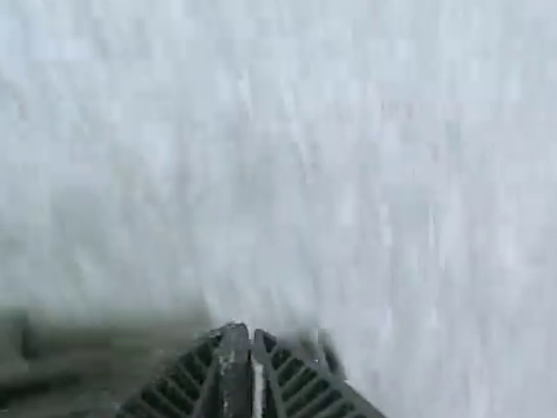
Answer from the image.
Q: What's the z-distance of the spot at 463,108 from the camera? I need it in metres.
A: 0.236 metres
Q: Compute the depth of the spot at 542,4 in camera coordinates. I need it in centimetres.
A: 27.1 centimetres
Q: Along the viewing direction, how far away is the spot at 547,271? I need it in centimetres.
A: 23.4 centimetres
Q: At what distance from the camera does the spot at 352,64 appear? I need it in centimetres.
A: 21.7 centimetres
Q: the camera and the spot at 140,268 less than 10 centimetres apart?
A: no
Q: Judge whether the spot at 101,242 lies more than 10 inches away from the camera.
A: no
